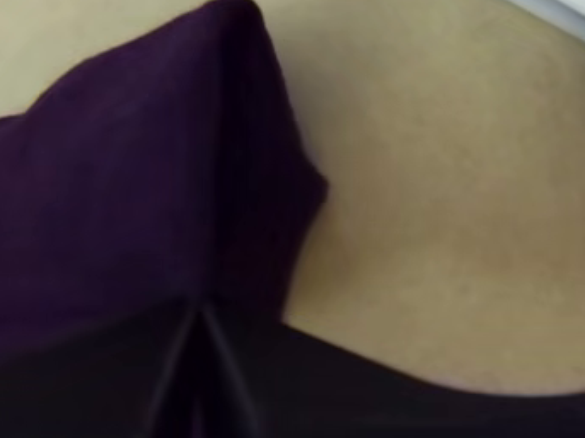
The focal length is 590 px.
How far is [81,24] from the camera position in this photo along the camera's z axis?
0.650 ft

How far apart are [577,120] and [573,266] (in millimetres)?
45

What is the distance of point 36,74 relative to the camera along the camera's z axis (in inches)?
7.65

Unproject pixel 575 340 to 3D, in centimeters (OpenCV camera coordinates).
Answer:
(7.8, 3.4, 14.5)

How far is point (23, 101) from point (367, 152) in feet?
0.402

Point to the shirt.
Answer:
[69, 208]

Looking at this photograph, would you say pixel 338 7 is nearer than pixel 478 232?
No

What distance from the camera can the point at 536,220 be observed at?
156mm

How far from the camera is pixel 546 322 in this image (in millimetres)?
148

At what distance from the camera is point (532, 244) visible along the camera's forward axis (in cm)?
15.5

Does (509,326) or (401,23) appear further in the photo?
(401,23)

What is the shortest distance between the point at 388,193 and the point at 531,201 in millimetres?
42

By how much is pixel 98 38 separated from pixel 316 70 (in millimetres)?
81

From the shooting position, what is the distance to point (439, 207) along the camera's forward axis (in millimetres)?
161

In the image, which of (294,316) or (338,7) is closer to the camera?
(294,316)

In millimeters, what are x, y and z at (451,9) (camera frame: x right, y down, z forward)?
(54, -67, 179)

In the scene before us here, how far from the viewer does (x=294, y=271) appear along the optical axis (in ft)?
0.526

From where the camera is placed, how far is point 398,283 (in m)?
0.157
